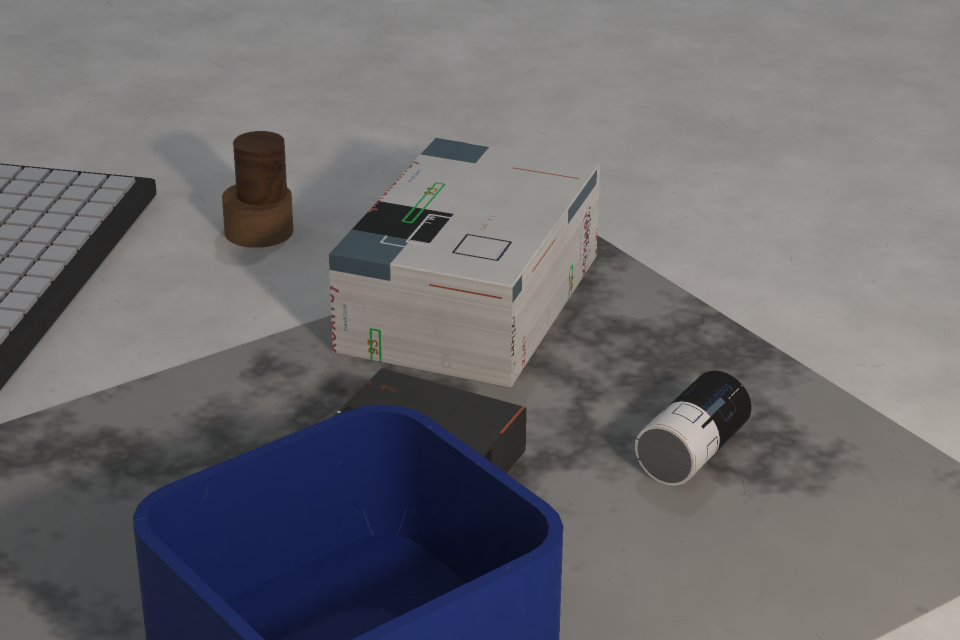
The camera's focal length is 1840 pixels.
camera depth of the cylinder at (260, 167) ... 42.9 inches.
camera range to the box at (465, 261) ... 37.9 inches.
the battery at (693, 428) z-depth ... 34.9 inches.
farther from viewpoint the spot at (386, 631) vs the spot at (241, 560) ... The spot at (241, 560).
nearer to lens (the spot at (376, 530) / the spot at (914, 330)) ... The spot at (376, 530).
depth reading for the spot at (479, 27) ... 55.9 inches.
the spot at (373, 188) distance from viewpoint ... 46.4 inches.
